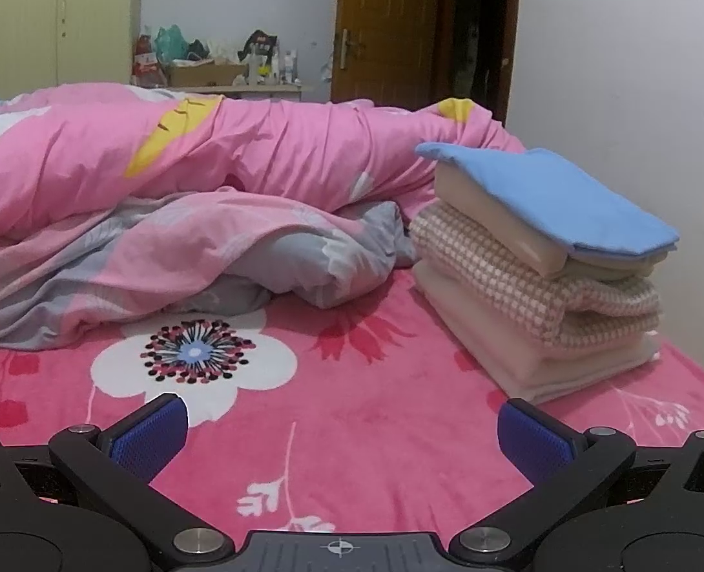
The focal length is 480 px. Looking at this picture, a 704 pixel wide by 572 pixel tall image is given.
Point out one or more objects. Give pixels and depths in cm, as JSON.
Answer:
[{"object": "pink flowered bed sheet", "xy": [354, 431], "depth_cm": 45.4}, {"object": "rumpled pink duvet", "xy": [82, 198], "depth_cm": 51.8}]

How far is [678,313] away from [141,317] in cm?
143.7

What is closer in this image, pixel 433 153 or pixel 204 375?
pixel 204 375

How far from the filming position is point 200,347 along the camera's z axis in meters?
0.557

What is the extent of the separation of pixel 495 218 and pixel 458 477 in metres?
0.261

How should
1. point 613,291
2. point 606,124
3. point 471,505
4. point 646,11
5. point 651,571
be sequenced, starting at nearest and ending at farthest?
point 651,571 → point 471,505 → point 613,291 → point 646,11 → point 606,124

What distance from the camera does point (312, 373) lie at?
1.752 feet

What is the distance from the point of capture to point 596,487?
7.3 centimetres

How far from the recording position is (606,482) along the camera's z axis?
0.076m

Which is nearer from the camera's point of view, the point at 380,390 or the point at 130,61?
the point at 380,390

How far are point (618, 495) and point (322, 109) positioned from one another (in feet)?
2.397

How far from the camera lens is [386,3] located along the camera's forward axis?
2.135 meters

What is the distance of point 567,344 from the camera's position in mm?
461

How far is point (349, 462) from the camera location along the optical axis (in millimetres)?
416

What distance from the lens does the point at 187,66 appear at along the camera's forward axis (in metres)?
1.920

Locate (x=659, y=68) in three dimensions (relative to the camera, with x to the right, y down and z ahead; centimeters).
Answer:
(96.4, -67.6, 117.7)

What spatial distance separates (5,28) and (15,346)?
1823 millimetres

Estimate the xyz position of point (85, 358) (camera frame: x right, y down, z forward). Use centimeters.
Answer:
(-31.4, 8.6, 50.8)
